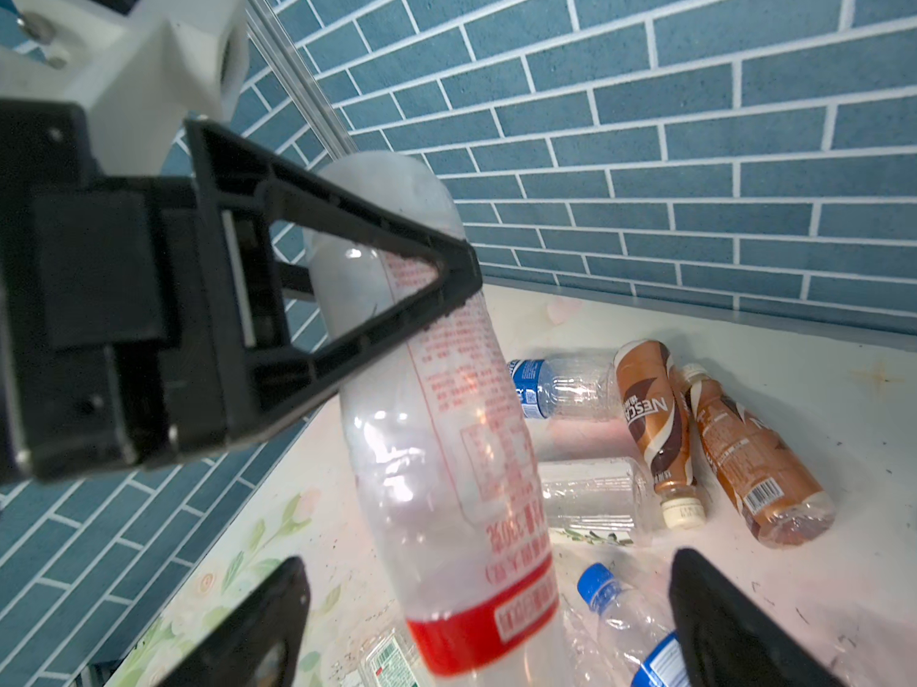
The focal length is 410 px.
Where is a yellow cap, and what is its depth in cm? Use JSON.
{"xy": [684, 514], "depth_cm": 34.8}
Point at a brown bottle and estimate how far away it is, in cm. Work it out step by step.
Location: (782, 502)
Edges: (718, 478), (775, 432)
Apparent span = sqrt((775 - 718)^2 + (478 - 432)^2) = 73 px
Actual span: about 5.6 cm
Depth = focal length * actual span / apparent span = 410 * 5.6 / 73 = 31.5 cm
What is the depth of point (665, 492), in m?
0.365
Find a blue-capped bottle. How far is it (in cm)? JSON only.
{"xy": [635, 627], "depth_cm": 34.0}
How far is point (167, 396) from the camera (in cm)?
8.0
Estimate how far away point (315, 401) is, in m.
0.097
